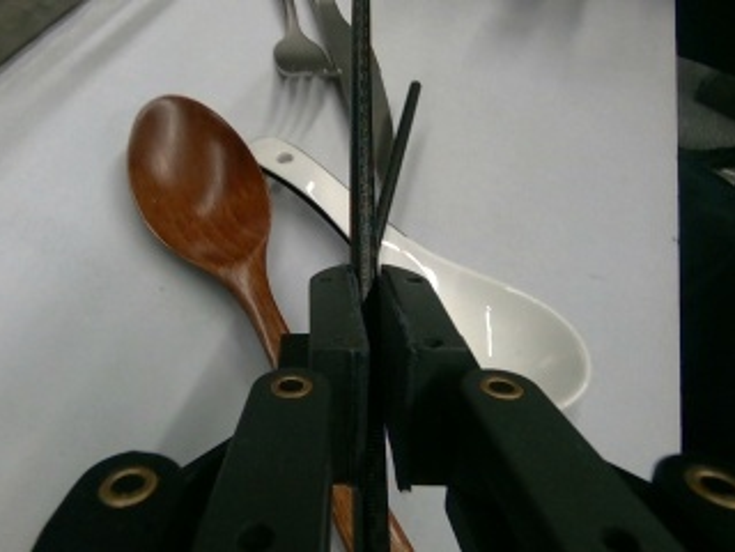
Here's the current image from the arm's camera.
Prompt: Give me the depth of the white ceramic spoon at (x=513, y=320). (Unit: cm)
Response: 15.8 cm

Prompt: How far back from the lens is the brown wooden spoon at (x=196, y=182) (cm)?
Response: 15.7 cm

Prompt: Is the separation between the point at (x=299, y=366) and the camera under 4 cm? Answer yes or no.
Response: no

